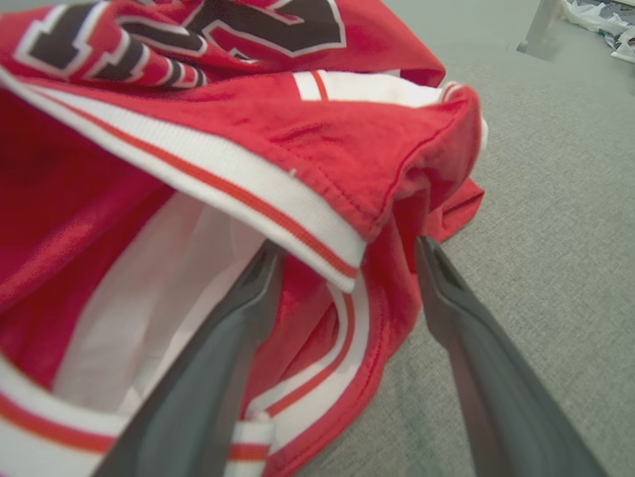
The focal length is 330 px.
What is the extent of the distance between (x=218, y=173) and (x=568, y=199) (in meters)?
0.24

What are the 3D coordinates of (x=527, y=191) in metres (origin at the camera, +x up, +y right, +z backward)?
(0.033, 0.149, -0.219)

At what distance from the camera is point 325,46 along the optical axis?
0.521 feet

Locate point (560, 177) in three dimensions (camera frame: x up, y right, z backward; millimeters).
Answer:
(47, 187, -234)

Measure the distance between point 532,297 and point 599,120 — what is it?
0.29m

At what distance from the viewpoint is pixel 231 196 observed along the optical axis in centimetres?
8.3

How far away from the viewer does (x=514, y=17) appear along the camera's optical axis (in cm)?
83.7

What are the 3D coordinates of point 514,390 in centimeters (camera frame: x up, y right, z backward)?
(-2.8, 3.7, -5.8)

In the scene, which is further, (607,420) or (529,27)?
(529,27)

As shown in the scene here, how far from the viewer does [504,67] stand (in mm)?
410

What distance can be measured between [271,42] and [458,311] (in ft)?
0.46

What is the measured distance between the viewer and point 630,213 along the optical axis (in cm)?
21.5

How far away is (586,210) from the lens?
8.32 inches

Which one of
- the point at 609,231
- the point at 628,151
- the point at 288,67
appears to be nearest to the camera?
the point at 288,67

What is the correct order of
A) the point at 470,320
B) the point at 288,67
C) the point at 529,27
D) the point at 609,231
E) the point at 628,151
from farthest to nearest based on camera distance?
the point at 529,27, the point at 628,151, the point at 609,231, the point at 288,67, the point at 470,320

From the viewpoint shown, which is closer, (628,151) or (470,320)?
(470,320)

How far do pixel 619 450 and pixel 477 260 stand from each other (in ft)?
0.33

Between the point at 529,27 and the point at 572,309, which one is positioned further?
the point at 529,27

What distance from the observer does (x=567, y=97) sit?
1.146ft

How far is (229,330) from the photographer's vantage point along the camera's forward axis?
75 mm

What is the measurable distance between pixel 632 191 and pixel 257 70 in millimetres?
293

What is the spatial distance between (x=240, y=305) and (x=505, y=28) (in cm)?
112.3

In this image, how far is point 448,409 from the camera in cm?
12.7
